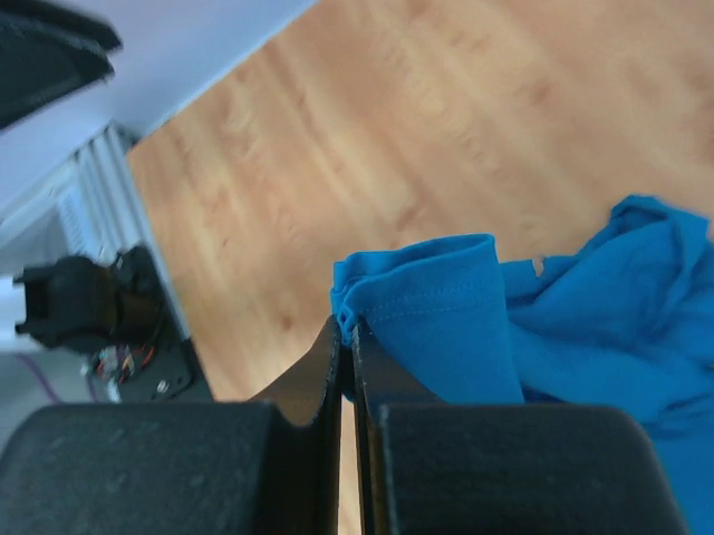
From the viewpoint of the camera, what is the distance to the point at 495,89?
0.443 metres

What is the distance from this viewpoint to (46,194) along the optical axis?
64.1 cm

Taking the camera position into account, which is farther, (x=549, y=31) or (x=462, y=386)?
(x=549, y=31)

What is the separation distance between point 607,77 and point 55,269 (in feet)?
1.819

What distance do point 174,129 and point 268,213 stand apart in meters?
0.208

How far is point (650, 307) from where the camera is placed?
33.3cm

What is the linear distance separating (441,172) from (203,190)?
0.978ft

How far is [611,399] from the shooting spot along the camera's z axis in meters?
0.319

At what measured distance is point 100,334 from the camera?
0.413m

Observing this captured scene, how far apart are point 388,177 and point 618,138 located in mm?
219

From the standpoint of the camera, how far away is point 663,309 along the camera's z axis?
1.079 ft

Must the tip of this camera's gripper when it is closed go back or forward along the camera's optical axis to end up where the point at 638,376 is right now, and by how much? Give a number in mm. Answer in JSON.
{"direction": "forward", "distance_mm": 169}

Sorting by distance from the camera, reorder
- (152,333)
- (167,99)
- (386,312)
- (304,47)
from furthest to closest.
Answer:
(167,99), (304,47), (152,333), (386,312)

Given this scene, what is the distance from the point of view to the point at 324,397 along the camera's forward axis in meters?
0.079

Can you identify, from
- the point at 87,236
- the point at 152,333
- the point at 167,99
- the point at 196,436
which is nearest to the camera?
the point at 196,436

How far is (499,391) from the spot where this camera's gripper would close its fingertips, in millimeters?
59

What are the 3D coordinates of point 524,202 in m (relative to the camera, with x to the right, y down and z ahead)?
(0.164, -0.060, 0.410)

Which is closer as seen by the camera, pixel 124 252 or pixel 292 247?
pixel 292 247

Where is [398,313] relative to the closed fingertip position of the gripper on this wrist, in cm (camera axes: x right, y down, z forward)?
(1.7, -0.4, -0.4)

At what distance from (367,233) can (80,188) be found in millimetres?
447

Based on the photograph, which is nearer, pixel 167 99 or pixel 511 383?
pixel 511 383

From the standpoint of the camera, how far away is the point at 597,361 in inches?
12.93

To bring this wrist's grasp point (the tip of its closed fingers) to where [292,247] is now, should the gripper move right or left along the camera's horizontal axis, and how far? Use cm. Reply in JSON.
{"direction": "left", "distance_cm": 6.5}

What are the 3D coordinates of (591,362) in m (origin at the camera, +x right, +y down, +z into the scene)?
(0.184, 0.075, 0.329)

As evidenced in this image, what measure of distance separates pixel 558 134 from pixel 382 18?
0.253 meters

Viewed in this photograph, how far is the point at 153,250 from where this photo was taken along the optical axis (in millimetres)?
553

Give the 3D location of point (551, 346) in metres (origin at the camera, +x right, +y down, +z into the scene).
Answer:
(0.158, 0.064, 0.341)
